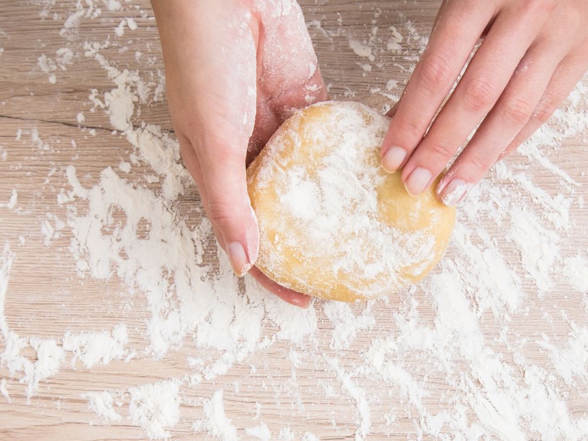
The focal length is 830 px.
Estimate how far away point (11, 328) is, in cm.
43.2
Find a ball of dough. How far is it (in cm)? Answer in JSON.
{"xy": [340, 209], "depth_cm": 38.2}
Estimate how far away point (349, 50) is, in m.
0.455
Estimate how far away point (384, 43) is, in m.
0.457
